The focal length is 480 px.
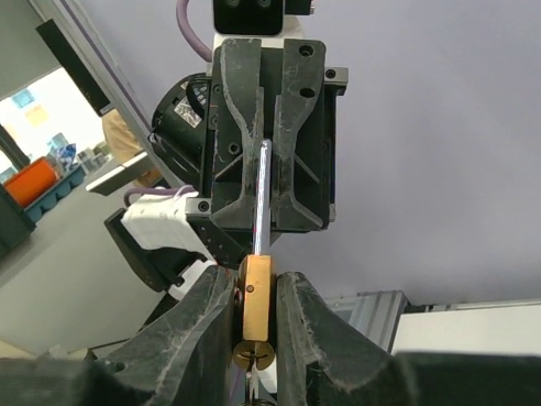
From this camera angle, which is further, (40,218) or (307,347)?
(40,218)

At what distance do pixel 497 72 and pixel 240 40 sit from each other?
440 mm

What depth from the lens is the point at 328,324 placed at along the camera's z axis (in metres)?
0.091

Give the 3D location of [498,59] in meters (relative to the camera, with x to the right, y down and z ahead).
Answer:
(0.270, -0.169, 0.563)

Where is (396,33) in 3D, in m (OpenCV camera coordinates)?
(0.156, -0.210, 0.591)

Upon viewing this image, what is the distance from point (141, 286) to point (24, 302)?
2.300 ft

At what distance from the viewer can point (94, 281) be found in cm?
257.3

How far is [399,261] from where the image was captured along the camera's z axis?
81.3 centimetres

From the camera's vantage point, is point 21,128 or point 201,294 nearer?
point 201,294

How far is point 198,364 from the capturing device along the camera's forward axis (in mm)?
69

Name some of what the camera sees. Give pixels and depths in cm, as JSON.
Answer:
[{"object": "brass padlock", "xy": [254, 314], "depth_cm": 13.1}, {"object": "steel shackle", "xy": [264, 198], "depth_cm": 16.2}]

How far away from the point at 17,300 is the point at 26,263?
186 mm

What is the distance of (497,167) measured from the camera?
2.108 feet

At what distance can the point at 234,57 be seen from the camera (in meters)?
0.242

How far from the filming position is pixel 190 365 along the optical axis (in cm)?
7.0

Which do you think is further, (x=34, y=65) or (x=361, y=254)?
(x=34, y=65)

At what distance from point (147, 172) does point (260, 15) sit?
94.4 centimetres

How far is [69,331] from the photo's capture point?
94.21 inches
